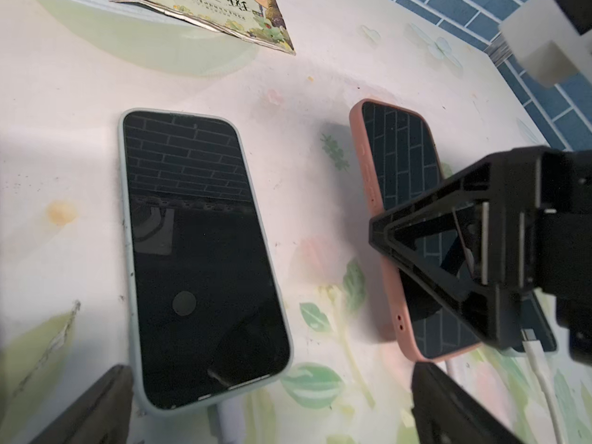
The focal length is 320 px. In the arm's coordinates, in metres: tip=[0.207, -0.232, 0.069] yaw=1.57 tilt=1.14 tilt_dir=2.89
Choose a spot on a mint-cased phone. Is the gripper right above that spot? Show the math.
Mint-cased phone: at (202, 259)
Spot straight below the gripper: (212, 385)
Offset right in the image ≈ -0.010 m
Offset up in the image ≈ 0.052 m
Image right, in the arm's axes = (cos(yaw), sin(yaw)) = (cos(1.57), sin(1.57)) = (0.001, 1.000)
Image up, in the arm's axes = (-sin(yaw), cos(yaw)) = (-1.000, 0.001)
Move = offset right × image right + offset up × image up = -0.010 × (0.001, 1.000) + 0.052 × (-1.000, 0.001) = (-0.052, -0.010) m
Goal = tip + move = (0.207, -0.232) + (-0.052, -0.010) = (0.155, -0.242) m
Length of the move = √((-0.052)² + (-0.010)²) = 0.053 m
Lined up (within 0.02 m)? 0.053 ≥ 0.02, so no
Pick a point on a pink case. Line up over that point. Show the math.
Pink case: at (400, 184)
Spot straight below the gripper: (212, 385)
Offset right in the image ≈ 0.096 m
Offset up in the image ≈ 0.100 m
Image right, in the arm's axes = (cos(yaw), sin(yaw)) = (cos(1.57), sin(1.57)) = (0.001, 1.000)
Image up, in the arm's axes = (-sin(yaw), cos(yaw)) = (-1.000, 0.001)
Move = offset right × image right + offset up × image up = 0.096 × (0.001, 1.000) + 0.100 × (-1.000, 0.001) = (-0.100, 0.096) m
Goal = tip + move = (0.207, -0.232) + (-0.100, 0.096) = (0.107, -0.136) m
Length of the move = √((-0.100)² + 0.096²) = 0.139 m
Lined up before moving (within 0.02 m)? 0.139 ≥ 0.02, so no
